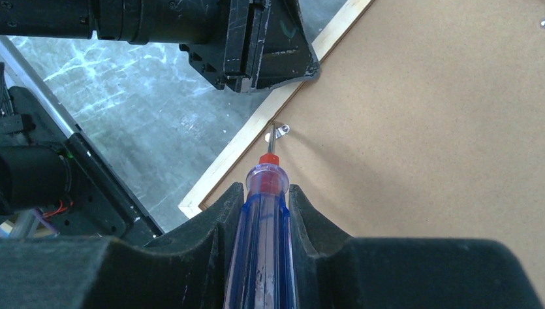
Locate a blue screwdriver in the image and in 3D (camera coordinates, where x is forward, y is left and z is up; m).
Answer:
(264, 227), at (0.114, 0.003, -0.029)

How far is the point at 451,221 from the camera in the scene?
22.7 cm

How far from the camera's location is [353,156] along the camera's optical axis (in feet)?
0.781

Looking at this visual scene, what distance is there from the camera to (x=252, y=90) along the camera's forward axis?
0.177m

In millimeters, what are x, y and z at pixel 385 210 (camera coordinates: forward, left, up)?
(236, -95, -47)

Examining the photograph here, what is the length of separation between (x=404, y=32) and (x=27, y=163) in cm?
34.5

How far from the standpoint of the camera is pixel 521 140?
0.697 feet

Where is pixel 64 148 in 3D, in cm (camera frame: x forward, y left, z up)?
(29.4, 21.5, 0.6)

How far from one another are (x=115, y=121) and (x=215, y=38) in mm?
194

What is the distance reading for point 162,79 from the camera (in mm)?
281

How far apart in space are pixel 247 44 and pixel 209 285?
0.430 ft

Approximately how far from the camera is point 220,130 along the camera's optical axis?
0.272m

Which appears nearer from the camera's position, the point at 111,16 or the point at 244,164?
the point at 111,16

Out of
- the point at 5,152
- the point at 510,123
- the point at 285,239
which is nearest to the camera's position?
the point at 285,239

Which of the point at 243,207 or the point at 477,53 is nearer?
the point at 243,207

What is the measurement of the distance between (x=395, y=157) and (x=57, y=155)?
323 millimetres

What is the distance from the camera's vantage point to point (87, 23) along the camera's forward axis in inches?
4.81

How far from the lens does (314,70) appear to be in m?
0.226
